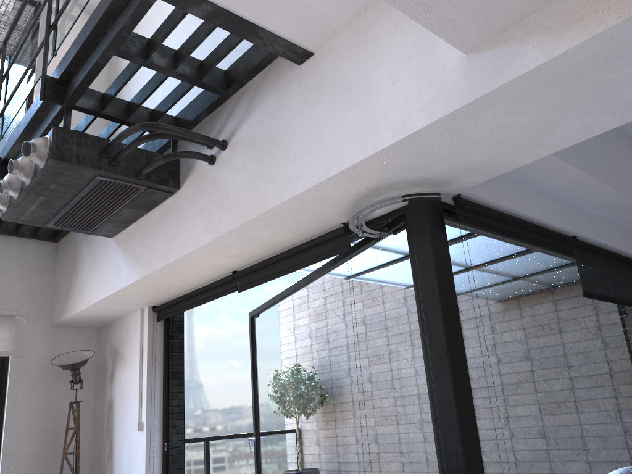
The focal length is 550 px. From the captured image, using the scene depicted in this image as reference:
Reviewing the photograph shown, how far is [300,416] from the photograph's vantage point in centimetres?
364

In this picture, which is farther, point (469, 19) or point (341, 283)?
point (341, 283)

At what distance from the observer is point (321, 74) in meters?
2.38

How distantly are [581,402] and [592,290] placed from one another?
27.8 inches

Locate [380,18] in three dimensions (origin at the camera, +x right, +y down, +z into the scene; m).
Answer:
(0.25, -0.89, 2.15)

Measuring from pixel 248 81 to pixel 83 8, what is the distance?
0.85m

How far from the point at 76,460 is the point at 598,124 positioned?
4307 mm

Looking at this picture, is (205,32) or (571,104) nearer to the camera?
(571,104)

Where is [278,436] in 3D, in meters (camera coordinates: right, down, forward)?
(-0.27, 1.38, 3.96)

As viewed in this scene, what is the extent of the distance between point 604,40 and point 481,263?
139cm

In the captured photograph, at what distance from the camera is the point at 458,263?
2598mm

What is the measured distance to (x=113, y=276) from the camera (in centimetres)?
380

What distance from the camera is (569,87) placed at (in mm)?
1734

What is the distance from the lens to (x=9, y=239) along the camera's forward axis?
4629mm

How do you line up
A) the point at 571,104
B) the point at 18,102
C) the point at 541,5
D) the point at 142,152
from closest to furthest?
the point at 541,5
the point at 571,104
the point at 142,152
the point at 18,102

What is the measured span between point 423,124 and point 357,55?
20.2 inches

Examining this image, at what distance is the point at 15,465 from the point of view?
13.8 ft

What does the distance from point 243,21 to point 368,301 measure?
1516mm

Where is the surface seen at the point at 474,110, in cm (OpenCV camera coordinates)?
(53, -45, 183)

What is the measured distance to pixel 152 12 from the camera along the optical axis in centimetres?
249

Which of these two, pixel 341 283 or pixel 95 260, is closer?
pixel 341 283

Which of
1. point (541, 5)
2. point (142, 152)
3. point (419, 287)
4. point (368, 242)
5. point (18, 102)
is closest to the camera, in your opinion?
point (541, 5)

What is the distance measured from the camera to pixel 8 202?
10.9ft
